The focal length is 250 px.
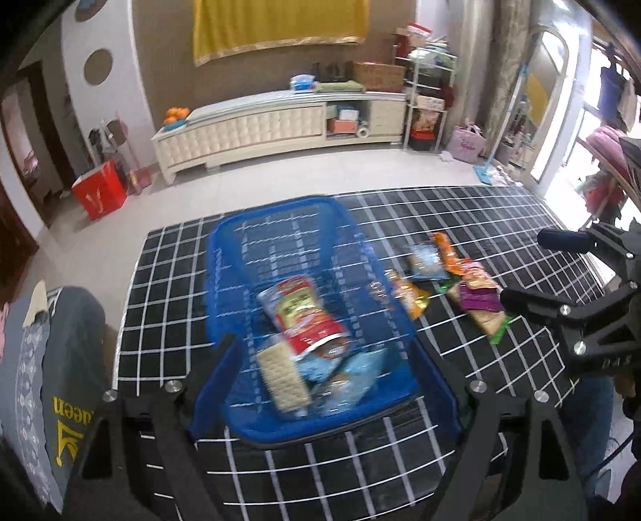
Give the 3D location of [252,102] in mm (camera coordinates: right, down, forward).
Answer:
(-440, -1019, 1208)

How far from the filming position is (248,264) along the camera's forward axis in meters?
0.349

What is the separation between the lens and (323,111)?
1.352m

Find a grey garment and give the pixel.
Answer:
(60, 381)

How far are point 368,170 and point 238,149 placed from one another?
0.853 meters

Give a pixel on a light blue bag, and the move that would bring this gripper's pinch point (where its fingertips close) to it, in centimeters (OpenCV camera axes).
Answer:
[352,373], offset (3.2, 8.3, 12.9)

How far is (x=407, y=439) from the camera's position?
241 millimetres

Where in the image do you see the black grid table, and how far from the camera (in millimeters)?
[480, 225], 484 millimeters

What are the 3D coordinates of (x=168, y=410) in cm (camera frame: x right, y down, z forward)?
(-5.0, 4.5, 5.7)

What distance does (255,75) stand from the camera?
1286mm

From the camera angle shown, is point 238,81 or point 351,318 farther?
point 238,81

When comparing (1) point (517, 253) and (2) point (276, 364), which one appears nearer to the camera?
(2) point (276, 364)

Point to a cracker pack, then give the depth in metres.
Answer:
[280, 377], 0.264 metres

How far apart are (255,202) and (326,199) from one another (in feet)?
3.387

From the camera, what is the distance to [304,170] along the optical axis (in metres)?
1.421

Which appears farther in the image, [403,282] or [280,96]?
[280,96]

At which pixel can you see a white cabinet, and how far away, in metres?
(256, 128), 1.334 metres

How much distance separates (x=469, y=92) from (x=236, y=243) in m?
2.025

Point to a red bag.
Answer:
(100, 194)

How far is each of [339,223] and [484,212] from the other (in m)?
0.438

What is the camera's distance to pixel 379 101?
1352 mm

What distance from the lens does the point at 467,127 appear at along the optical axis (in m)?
1.435

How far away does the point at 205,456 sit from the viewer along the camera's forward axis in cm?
22.1
